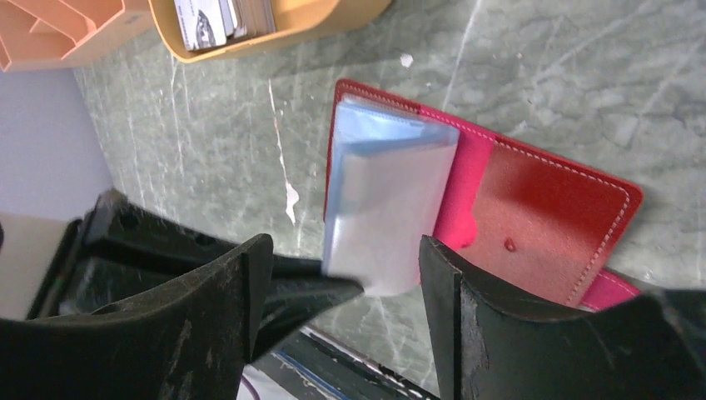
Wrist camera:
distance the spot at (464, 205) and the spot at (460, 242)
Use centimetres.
2.2
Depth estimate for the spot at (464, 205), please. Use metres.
0.185
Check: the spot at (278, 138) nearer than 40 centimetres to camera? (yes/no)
yes
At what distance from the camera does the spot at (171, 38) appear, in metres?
0.248
